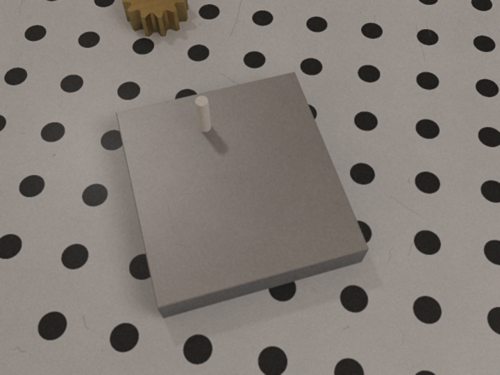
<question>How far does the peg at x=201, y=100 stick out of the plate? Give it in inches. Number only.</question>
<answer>0.9</answer>
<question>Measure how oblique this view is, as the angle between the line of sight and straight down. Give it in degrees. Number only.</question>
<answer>28</answer>
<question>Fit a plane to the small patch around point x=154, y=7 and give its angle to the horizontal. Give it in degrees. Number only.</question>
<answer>0</answer>
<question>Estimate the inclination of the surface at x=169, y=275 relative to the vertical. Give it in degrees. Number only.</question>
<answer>90</answer>
